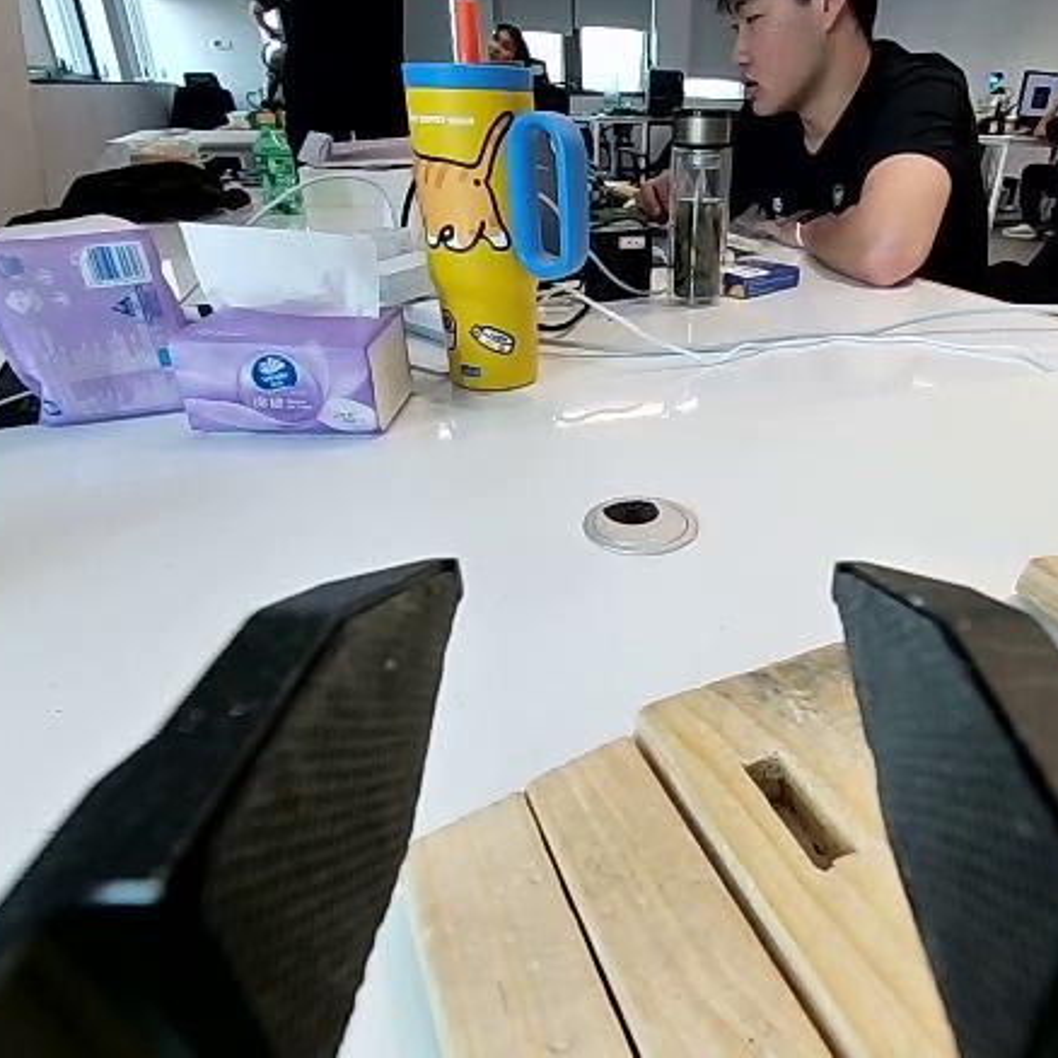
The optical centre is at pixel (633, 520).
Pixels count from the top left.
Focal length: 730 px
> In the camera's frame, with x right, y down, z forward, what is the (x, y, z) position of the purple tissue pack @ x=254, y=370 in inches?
[-9.1, -3.9, 17.5]
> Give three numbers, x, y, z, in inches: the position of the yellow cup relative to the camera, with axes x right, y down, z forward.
[-4.0, -9.9, 18.0]
